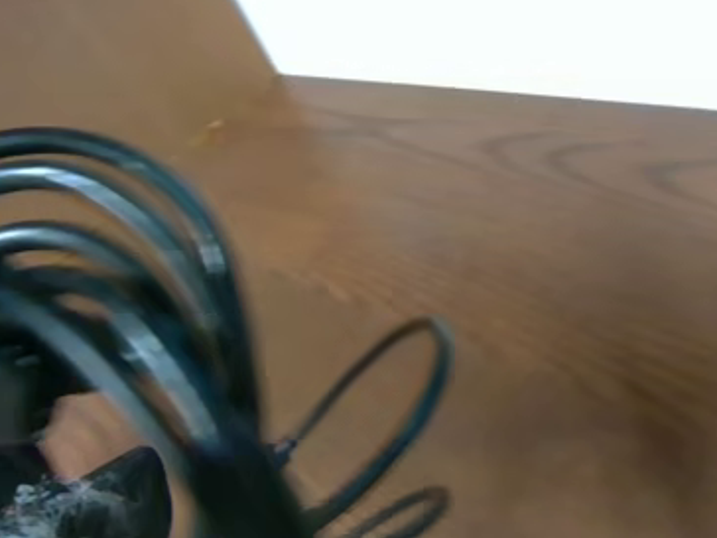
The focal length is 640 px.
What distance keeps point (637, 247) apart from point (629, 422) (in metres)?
0.175

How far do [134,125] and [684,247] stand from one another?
2.594 ft

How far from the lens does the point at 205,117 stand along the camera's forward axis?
1.060 m

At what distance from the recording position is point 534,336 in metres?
0.522

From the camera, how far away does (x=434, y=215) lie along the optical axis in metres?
0.687

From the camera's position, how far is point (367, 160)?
81.7cm

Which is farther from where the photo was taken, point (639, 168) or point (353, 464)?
point (639, 168)

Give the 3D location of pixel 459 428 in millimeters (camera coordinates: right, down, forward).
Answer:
(81, 126, 493)

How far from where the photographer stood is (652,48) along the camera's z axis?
2.027ft

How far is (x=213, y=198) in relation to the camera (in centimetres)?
91.4

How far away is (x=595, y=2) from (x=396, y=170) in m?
0.287

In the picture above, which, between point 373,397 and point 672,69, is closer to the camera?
point 373,397

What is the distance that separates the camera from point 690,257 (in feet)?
1.658

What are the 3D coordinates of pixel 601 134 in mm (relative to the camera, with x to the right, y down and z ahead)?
(262, -145, 663)

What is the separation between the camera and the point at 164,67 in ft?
3.269

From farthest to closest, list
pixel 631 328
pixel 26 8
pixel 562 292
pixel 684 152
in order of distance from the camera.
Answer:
pixel 26 8, pixel 684 152, pixel 562 292, pixel 631 328

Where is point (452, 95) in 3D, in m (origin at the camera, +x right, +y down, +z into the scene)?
(0.126, -0.229, 0.844)

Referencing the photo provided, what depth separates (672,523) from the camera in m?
0.376

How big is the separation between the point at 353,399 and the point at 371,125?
442mm

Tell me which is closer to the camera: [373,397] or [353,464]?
[353,464]

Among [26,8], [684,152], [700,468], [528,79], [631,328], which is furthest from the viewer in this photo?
[26,8]

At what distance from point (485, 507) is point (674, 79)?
1.556 ft

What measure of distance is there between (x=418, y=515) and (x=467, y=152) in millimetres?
431
